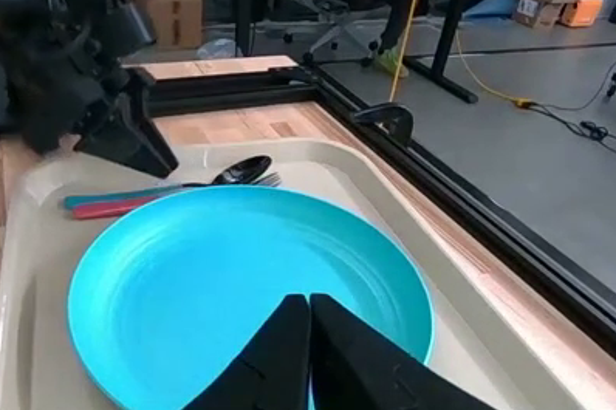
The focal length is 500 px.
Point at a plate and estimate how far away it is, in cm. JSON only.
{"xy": [188, 273], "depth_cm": 39.1}
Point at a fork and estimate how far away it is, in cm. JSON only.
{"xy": [92, 209], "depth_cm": 45.1}
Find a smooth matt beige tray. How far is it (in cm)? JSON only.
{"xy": [41, 384], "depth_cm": 31.5}
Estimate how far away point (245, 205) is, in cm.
43.1
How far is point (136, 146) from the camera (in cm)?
43.0
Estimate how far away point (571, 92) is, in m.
3.292
